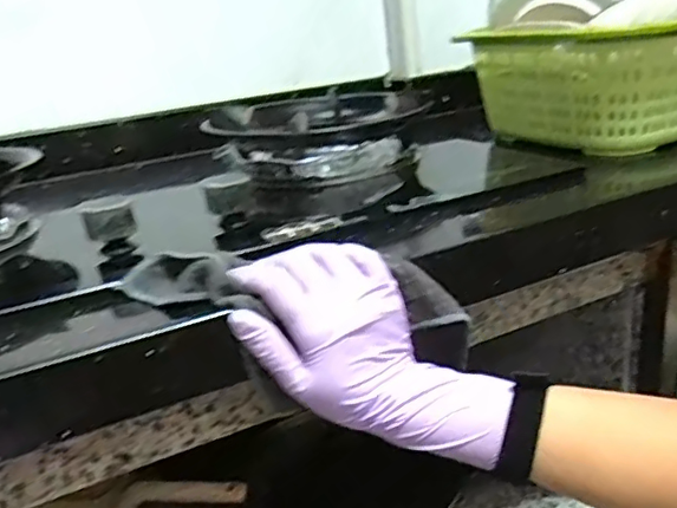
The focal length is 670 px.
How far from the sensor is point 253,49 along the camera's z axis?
1.021 m

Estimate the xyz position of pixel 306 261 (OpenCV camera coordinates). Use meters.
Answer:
(-0.019, 0.006, 0.421)

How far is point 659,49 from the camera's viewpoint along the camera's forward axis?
0.620 meters

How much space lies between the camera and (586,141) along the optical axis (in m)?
0.697

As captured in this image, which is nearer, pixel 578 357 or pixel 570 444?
pixel 570 444

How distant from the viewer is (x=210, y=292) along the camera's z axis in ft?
1.382

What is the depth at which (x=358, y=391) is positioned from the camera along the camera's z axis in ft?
1.345

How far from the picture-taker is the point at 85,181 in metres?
0.918

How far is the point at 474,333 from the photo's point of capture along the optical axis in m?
0.580

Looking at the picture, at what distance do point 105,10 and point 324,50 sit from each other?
29.8cm

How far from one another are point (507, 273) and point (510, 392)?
0.445 feet

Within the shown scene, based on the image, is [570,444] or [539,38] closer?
[570,444]

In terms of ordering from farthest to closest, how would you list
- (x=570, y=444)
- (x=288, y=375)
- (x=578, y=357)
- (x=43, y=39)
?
(x=43, y=39)
(x=578, y=357)
(x=288, y=375)
(x=570, y=444)

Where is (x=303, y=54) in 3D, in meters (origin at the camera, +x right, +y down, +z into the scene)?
(-0.047, -0.284, 1.031)

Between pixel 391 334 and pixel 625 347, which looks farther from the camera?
pixel 625 347

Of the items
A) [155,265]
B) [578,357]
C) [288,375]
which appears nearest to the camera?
[288,375]

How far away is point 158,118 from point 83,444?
613 millimetres

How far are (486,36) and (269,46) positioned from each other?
0.377 m

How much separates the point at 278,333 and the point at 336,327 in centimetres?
3.6

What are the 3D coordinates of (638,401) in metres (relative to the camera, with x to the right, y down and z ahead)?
(0.180, 0.088, 0.377)

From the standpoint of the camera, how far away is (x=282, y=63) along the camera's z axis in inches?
40.28

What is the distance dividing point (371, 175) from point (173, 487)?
1.414ft

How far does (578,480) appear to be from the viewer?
36.7 centimetres
